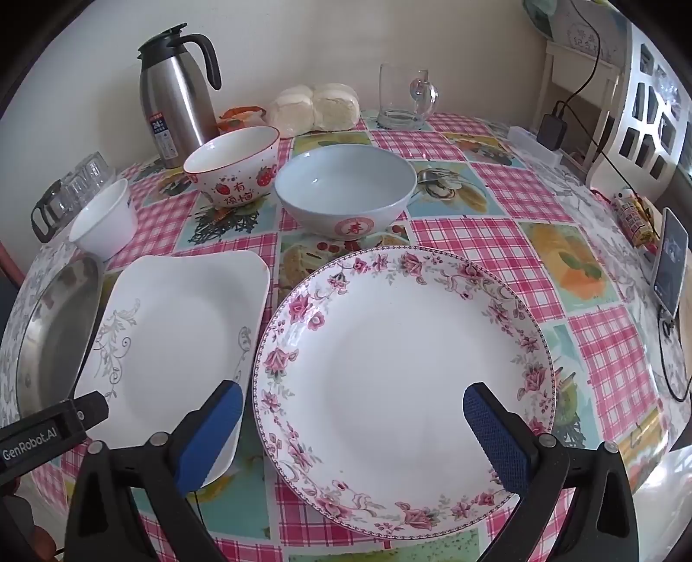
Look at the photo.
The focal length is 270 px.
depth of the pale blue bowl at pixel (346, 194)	218 mm.
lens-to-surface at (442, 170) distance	288 mm.
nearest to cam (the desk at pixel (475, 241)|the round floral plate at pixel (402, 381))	The round floral plate.
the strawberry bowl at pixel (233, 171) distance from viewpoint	210 mm.
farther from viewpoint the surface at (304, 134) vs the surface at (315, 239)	The surface at (304, 134).
